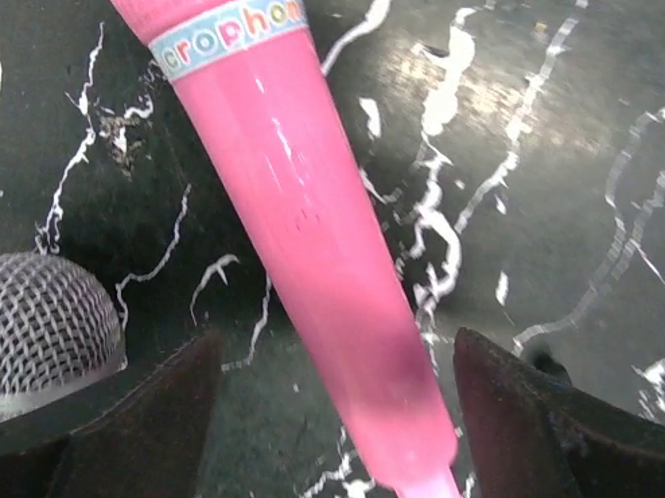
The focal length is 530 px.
Robot, is the microphone seen at [216, 14] under 0.04m from your finger tips?

No.

